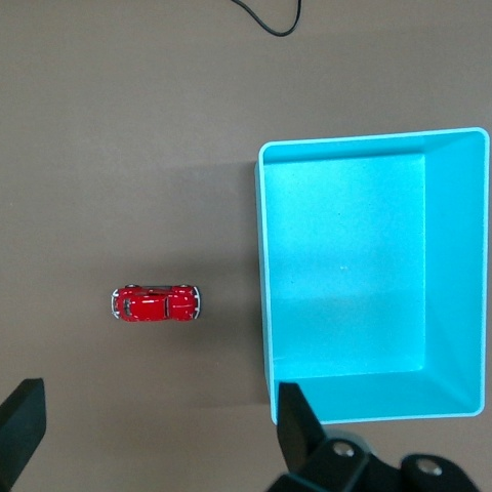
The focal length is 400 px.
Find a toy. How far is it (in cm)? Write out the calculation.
Location: (134, 302)
Opposite edges: (112, 302), (200, 302)
Size in the image = 200 - 112 = 88 px
Real size ≈ 11.6 cm
Distance from the camera = focal length * real size / size in the image = 400 * 11.6 / 88 = 52.7 cm
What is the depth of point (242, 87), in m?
0.502
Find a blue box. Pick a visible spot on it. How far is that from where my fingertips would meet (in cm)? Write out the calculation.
Where the fingertips would meet: pixel (165, 392), depth ≈ 16.4 cm
Blue box: pixel (374, 220), depth ≈ 51.8 cm
Ahead = object depth - fingertip depth = 51.8 - 16.4 = 35.4 cm
Right of the fingertips ≈ 25.1 cm
Down from the fingertips ≈ -9.5 cm
Total distance = sqrt(ahead^2 + right^2 + down^2) = sqrt(35.4^2 + 25.1^2 + (-9.5)^2) = 44.4 cm
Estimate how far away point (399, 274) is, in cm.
52.5
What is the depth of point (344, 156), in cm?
49.7
